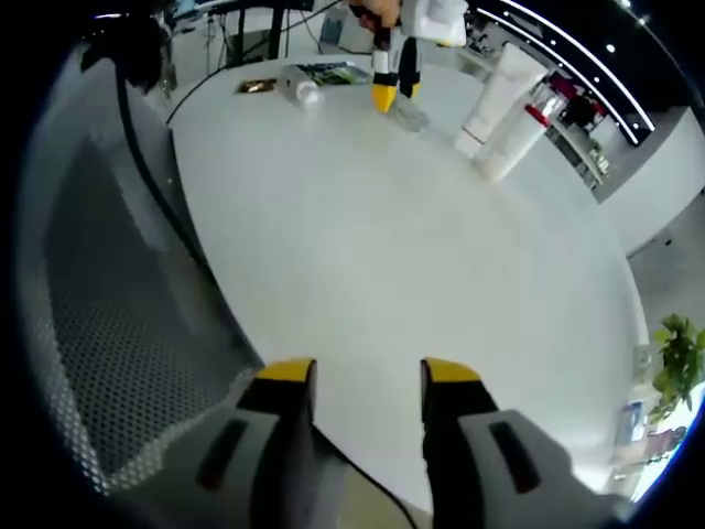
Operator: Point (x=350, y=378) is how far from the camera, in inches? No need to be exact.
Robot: 5
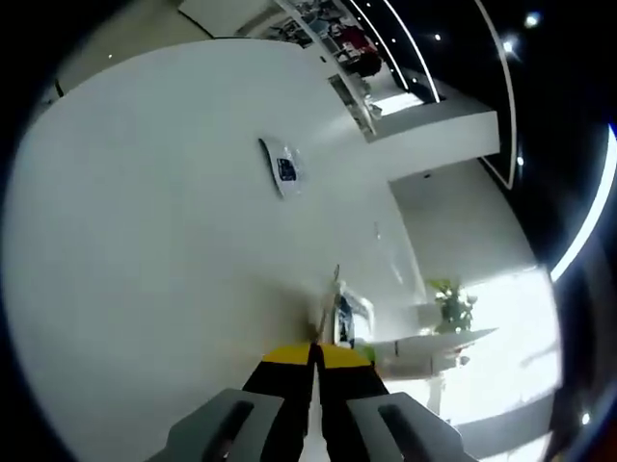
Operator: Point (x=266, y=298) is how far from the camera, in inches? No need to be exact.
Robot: 5
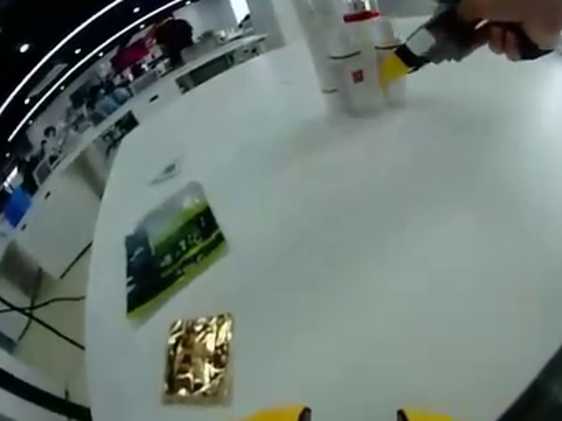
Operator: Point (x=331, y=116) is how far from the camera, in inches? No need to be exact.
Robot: 14
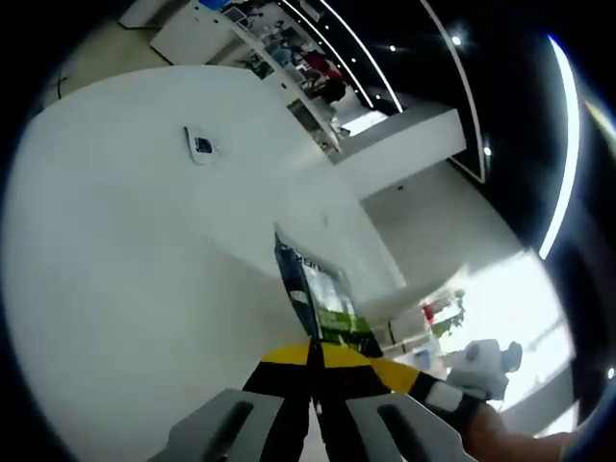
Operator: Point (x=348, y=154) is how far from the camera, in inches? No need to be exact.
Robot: 96
